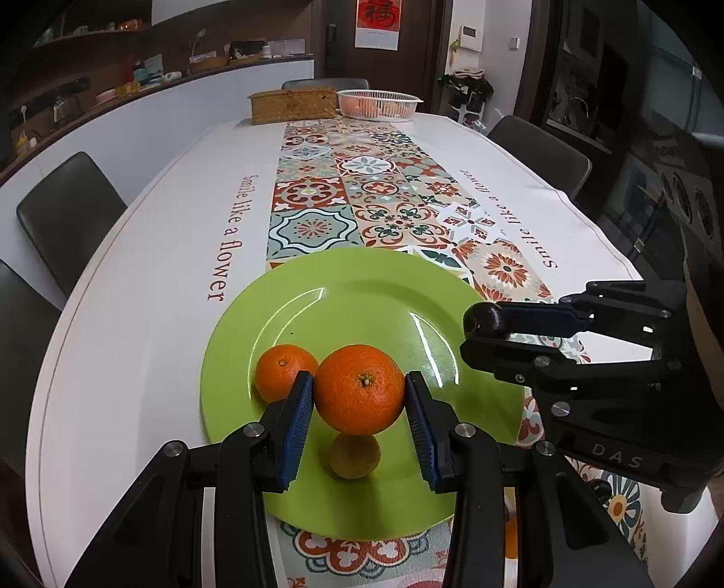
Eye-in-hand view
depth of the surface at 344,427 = 10.2 cm.
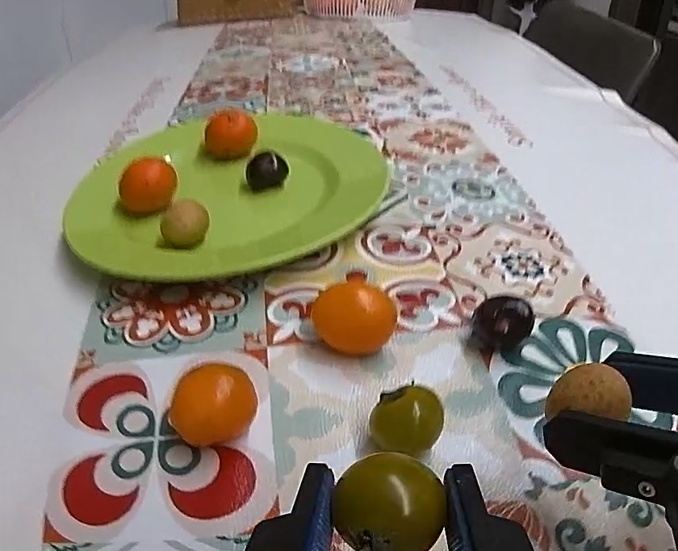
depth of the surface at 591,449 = 11.8 cm.
